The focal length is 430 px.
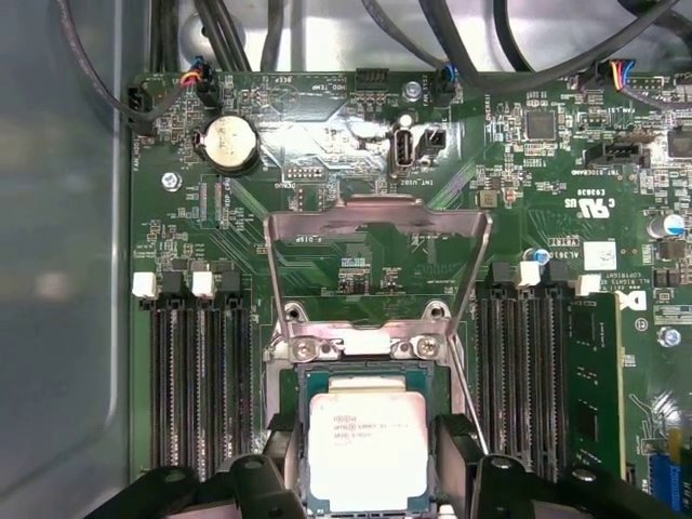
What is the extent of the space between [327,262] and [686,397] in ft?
0.501

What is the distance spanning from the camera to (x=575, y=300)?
157 mm

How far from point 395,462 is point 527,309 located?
0.076m

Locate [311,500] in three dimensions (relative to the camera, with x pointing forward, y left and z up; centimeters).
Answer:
(15.6, 1.2, -8.6)

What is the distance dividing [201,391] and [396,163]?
113 millimetres

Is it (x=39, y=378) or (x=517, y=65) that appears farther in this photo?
(x=517, y=65)

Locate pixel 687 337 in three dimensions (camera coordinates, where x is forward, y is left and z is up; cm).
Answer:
(16.9, -13.7, -2.9)

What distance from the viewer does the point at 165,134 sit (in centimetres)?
16.8

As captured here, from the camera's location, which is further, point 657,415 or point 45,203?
point 657,415

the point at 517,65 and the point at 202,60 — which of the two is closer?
the point at 202,60

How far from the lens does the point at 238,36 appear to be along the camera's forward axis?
0.186m

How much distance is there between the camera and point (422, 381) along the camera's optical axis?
0.161 metres

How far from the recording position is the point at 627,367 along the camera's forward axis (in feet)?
0.554

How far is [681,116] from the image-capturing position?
6.84 inches

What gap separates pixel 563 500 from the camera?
3.77 inches

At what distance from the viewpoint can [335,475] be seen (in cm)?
15.6

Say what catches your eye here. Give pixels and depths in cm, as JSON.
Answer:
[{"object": "motherboard", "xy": [520, 162], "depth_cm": 17.1}, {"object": "cpu", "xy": [368, 448], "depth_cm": 15.6}]

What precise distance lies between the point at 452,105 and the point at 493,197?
0.041 metres
